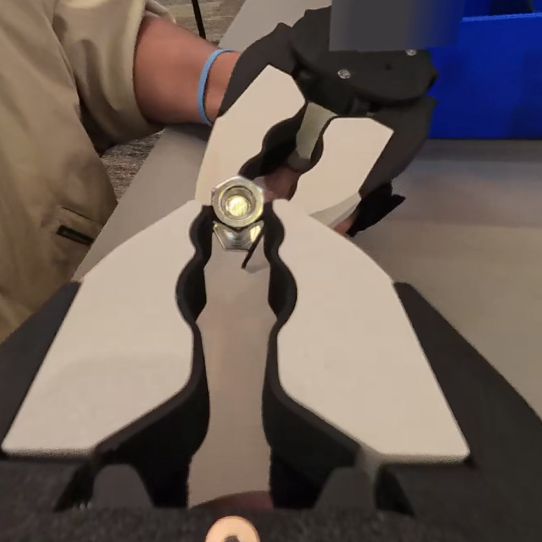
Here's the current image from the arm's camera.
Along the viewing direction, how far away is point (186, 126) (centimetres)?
41.6 cm

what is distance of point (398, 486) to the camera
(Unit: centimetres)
6.3 cm

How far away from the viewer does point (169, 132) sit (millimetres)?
413 mm

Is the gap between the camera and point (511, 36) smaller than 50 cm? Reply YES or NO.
YES

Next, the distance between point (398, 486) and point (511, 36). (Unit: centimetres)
31.0 cm

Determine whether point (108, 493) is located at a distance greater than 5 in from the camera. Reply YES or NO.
NO

